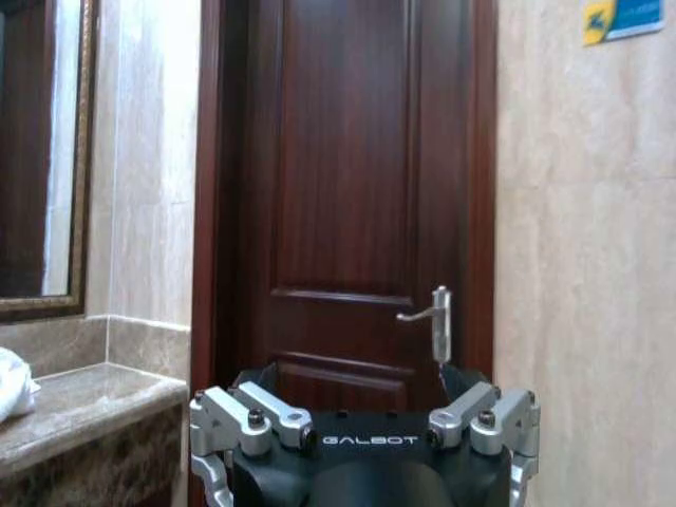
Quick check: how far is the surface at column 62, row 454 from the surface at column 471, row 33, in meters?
1.109m.
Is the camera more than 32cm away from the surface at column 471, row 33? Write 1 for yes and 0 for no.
1
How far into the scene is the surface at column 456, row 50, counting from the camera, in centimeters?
85.8cm.
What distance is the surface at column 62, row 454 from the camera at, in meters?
0.711m.
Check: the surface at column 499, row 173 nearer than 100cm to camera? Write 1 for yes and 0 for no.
1
